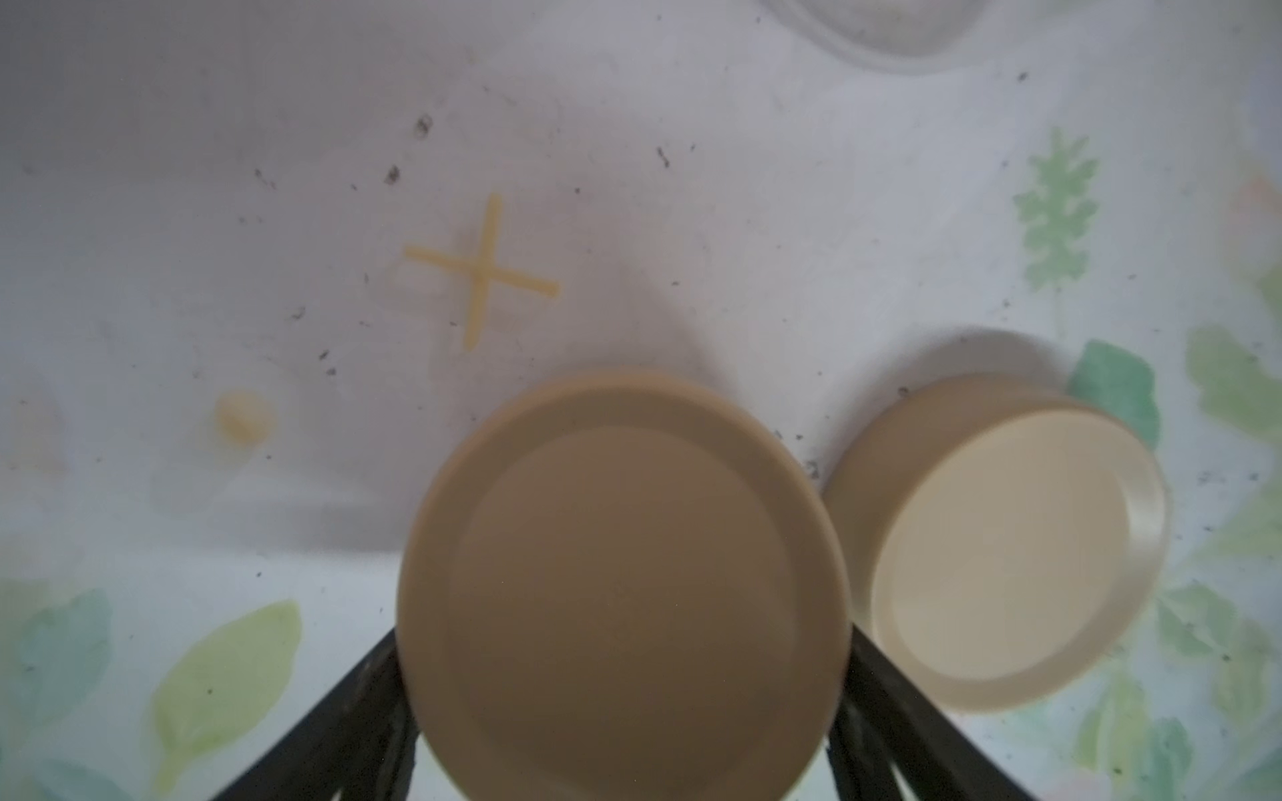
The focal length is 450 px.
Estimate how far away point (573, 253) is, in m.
0.10
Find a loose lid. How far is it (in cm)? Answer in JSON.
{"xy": [999, 547], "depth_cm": 11.2}
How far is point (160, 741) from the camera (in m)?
0.12
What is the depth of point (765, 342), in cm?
10.8
